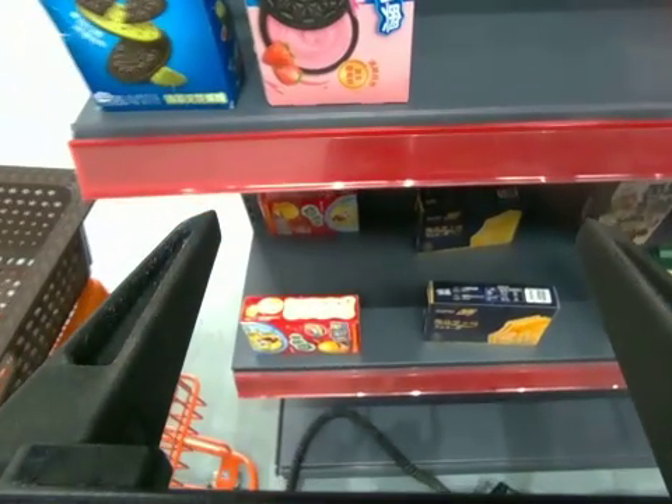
Which is the more distant of the spot at pixel x=186, y=37 and the spot at pixel x=590, y=209?
A) the spot at pixel x=186, y=37
B) the spot at pixel x=590, y=209
-> B
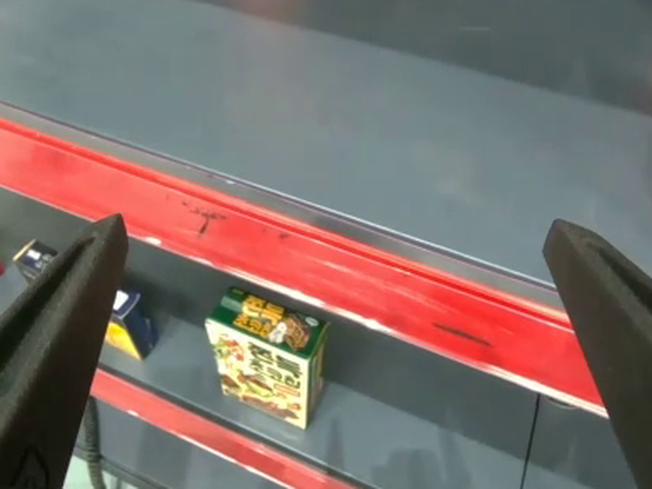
Which is the more distant of the spot at pixel x=320, y=110 and the spot at pixel x=175, y=337?
A) the spot at pixel x=175, y=337
B) the spot at pixel x=320, y=110
-> A
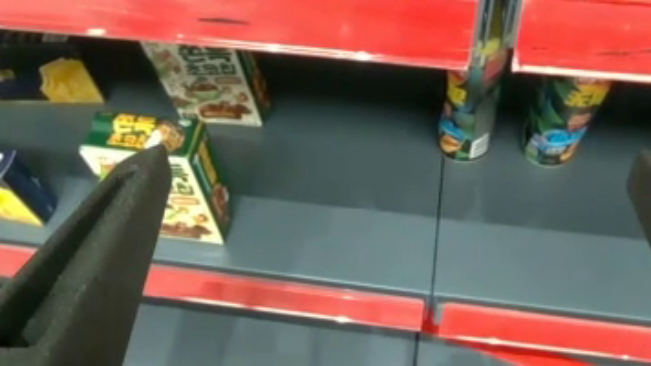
Which is the more distant of the spot at pixel x=445, y=41 and the spot at pixel x=522, y=302?
A) the spot at pixel x=445, y=41
B) the spot at pixel x=522, y=302
-> B
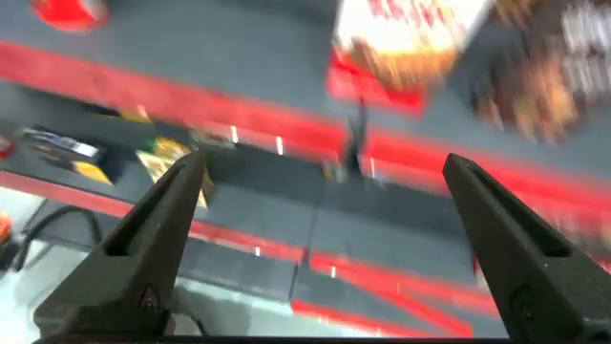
Which is the more distant of the spot at pixel x=597, y=72 and the spot at pixel x=117, y=55?
A) the spot at pixel x=117, y=55
B) the spot at pixel x=597, y=72
-> A
